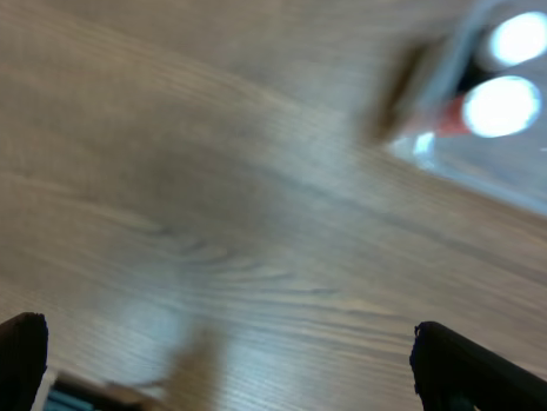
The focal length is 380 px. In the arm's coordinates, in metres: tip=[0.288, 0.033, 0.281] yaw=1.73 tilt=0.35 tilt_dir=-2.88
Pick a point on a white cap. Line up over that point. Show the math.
White cap: at (502, 103)
Spot straight below the gripper: (238, 202)
Error right in the picture ~ 0.159 m
Error up in the picture ~ 0.079 m
Picture right, in the arm's axes = (cos(yaw), sin(yaw)) = (cos(1.73), sin(1.73)) = (-0.159, 0.987)
Picture up, in the arm's axes = (-sin(yaw), cos(yaw)) = (-0.987, -0.159)
Move = error right * picture right + error up * picture up = 0.159 * (-0.159, 0.987) + 0.079 * (-0.987, -0.159) = (-0.103, 0.144) m
New position = tip + move = (0.288, 0.033) + (-0.103, 0.144) = (0.185, 0.177) m
Length of the move = sqrt((-0.103)**2 + 0.144**2) = 0.177 m
Lined up to begin with (within 0.02 m)? 0.177 >= 0.02, so no
